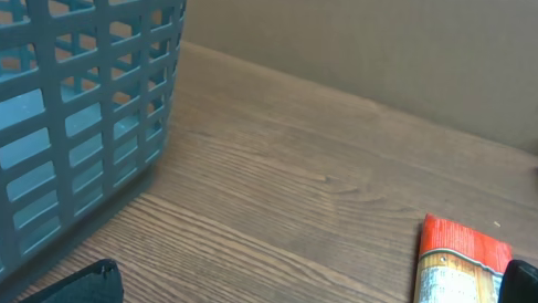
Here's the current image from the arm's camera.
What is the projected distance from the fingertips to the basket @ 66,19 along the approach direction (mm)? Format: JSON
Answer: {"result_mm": 112}
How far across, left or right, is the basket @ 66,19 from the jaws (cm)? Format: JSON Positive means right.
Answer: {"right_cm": -11.5}
